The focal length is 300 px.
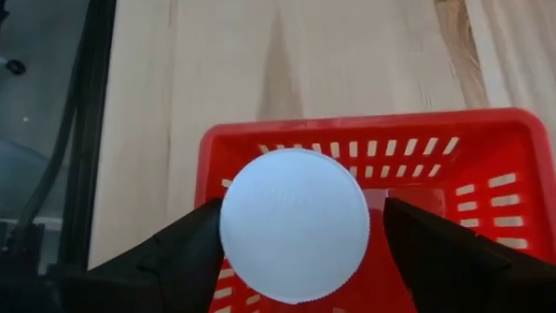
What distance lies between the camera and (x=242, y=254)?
7.9cm

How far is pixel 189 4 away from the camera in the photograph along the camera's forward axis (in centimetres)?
20.6

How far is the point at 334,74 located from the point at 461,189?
8.7 cm

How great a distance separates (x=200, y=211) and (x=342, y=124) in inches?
2.16

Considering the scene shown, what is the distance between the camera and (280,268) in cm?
7.5

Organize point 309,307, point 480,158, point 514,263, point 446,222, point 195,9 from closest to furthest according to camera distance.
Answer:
point 514,263
point 446,222
point 480,158
point 309,307
point 195,9

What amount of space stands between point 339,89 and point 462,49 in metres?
0.067

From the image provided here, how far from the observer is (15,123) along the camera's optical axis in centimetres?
139.9

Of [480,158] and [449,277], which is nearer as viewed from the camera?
[449,277]

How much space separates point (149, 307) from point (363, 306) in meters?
0.110

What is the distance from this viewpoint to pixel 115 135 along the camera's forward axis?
7.64 inches

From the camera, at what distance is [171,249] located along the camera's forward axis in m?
0.068

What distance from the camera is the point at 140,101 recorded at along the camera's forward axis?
0.643 feet

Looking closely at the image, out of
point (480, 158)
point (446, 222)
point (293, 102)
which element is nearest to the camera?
point (446, 222)

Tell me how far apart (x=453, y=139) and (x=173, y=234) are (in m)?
0.097

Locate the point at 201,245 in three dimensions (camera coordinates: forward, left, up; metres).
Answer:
(0.080, 0.020, -0.023)

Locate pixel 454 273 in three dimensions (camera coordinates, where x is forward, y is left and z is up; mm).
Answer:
(69, -41, -27)

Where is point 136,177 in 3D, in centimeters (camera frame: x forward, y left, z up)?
(18.3, 8.5, -1.2)

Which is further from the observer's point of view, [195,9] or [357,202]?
[195,9]

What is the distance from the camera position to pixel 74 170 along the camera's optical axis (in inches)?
7.59

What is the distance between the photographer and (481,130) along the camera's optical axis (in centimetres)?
9.8

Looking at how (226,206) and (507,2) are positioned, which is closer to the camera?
(226,206)

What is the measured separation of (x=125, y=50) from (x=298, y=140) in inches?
6.44
